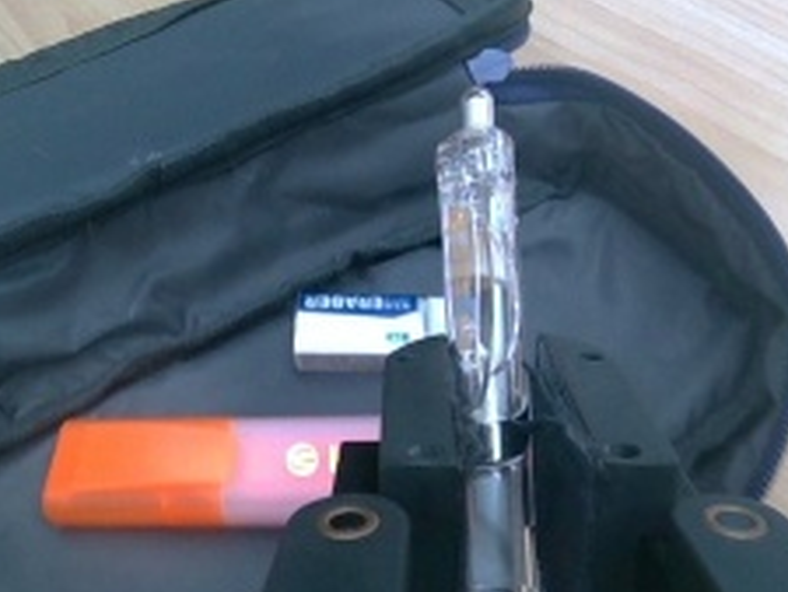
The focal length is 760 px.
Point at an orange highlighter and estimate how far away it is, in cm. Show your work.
Position in the image: (194, 471)
Edge pixels: (211, 418), (211, 527)
Size in pixels = 527 − 418 = 109 px
Actual size ≈ 2.4 cm
Distance = focal length × actual size / size in pixels = 760 × 2.4 / 109 = 16.7 cm
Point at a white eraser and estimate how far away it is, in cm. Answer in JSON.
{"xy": [369, 324], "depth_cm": 19.3}
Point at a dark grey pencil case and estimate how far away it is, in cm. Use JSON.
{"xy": [211, 162], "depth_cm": 19.6}
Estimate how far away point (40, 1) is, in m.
0.28
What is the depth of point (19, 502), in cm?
17.5
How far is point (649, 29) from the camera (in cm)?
28.2
